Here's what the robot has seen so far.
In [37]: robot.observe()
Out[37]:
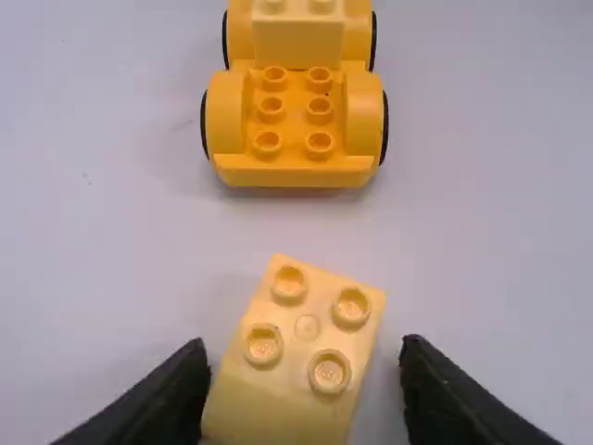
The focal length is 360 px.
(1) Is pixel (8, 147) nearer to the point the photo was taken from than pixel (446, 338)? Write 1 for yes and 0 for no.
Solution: 0
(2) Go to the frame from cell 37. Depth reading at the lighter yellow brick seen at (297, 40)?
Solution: 12.4 centimetres.
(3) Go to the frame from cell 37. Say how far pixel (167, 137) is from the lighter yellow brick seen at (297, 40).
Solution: It comes to 6.4 centimetres.
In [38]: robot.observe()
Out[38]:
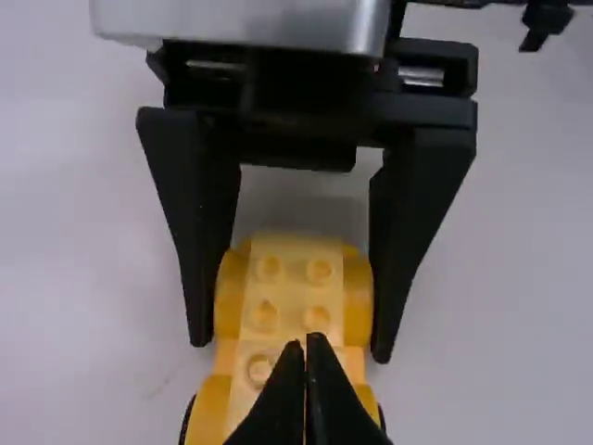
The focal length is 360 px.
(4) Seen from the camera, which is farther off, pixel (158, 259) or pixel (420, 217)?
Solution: It's pixel (158, 259).
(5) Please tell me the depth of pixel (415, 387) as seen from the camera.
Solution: Roughly 13.9 centimetres.
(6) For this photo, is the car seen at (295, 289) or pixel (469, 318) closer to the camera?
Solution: It looks like the car seen at (295, 289) is nearer.
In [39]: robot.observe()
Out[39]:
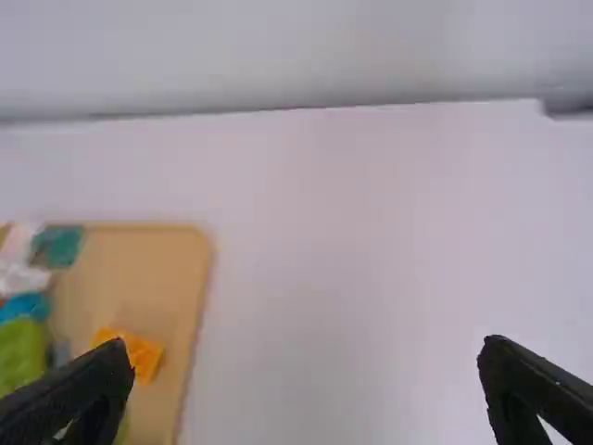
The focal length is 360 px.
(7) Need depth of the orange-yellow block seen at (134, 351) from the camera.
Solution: Estimated at 30.0 centimetres.
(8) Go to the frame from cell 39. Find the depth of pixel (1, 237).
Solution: Around 39.1 centimetres.
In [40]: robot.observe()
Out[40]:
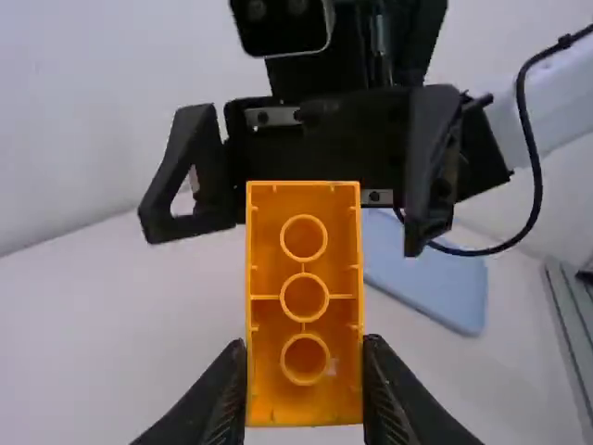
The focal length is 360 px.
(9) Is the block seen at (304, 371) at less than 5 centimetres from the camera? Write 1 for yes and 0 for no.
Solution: 0
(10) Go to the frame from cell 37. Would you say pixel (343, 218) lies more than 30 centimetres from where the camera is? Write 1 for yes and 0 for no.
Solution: 0
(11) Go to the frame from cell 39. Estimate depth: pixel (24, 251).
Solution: Its depth is about 36.6 centimetres.
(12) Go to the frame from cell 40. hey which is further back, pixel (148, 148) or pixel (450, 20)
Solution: The more distant is pixel (450, 20).
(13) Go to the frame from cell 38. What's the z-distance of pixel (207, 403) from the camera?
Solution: It's 10.2 centimetres away.
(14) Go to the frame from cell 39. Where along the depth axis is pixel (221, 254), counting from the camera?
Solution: About 35.6 centimetres.
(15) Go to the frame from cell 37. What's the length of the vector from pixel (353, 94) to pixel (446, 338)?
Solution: Best guess: 7.8 centimetres.
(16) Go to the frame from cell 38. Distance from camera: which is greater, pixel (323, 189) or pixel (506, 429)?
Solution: The more distant is pixel (323, 189).
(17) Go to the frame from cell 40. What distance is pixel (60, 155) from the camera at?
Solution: 44.3 centimetres from the camera.
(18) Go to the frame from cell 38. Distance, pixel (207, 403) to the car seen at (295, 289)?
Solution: roughly 4.2 centimetres
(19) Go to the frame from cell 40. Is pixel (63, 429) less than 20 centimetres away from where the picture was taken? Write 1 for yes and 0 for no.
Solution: 0
